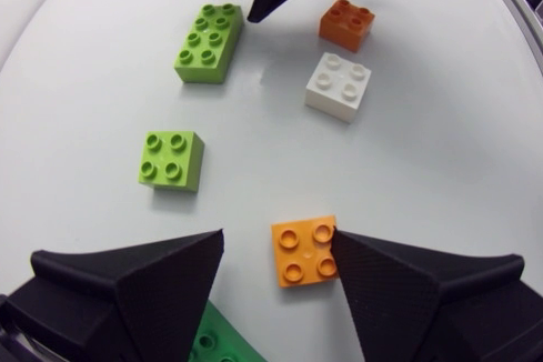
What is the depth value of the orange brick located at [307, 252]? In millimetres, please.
114

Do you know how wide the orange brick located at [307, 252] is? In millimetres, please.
27

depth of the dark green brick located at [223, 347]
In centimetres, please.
10.3

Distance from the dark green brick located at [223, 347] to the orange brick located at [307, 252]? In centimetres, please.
6.6

